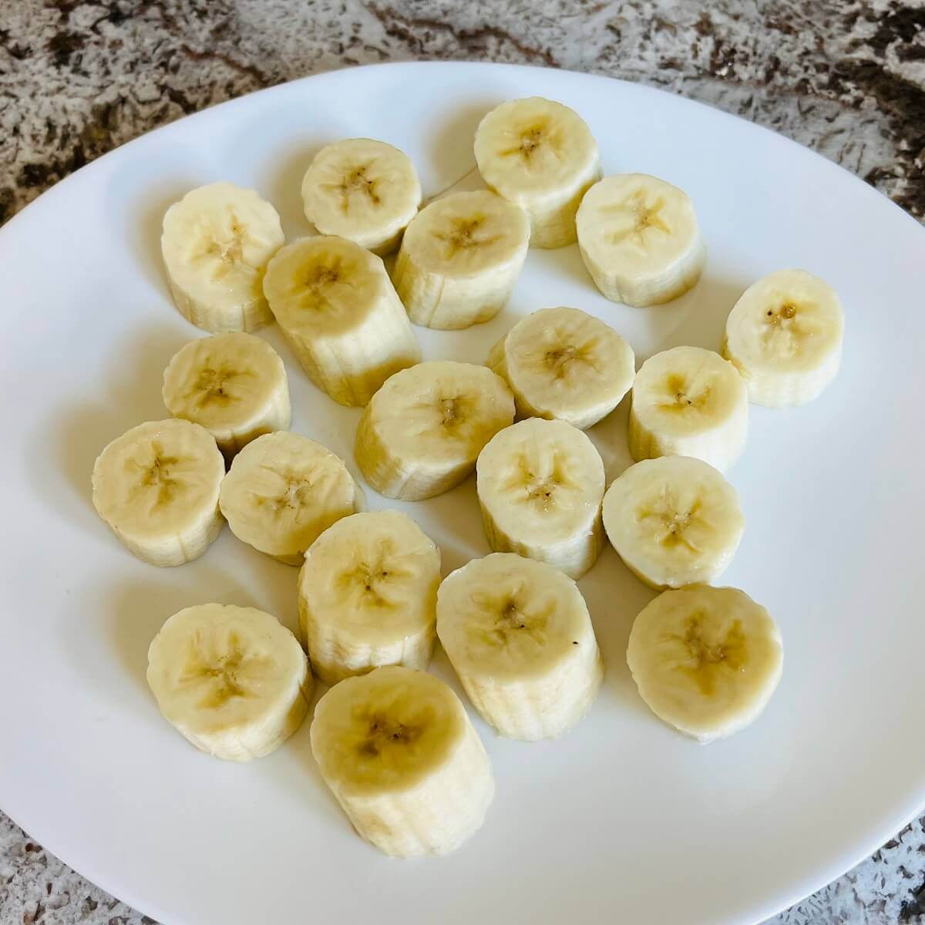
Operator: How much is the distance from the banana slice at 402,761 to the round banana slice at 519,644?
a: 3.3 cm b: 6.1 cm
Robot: a
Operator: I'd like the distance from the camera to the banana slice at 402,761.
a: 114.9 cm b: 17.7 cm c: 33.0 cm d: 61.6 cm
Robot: c
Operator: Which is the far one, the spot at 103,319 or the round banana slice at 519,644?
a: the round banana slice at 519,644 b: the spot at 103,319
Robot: b
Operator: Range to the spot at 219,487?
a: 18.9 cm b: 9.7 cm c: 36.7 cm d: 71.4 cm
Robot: c
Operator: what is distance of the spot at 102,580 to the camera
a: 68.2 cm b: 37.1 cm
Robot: b
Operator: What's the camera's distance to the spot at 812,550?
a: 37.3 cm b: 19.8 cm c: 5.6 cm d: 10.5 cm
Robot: a
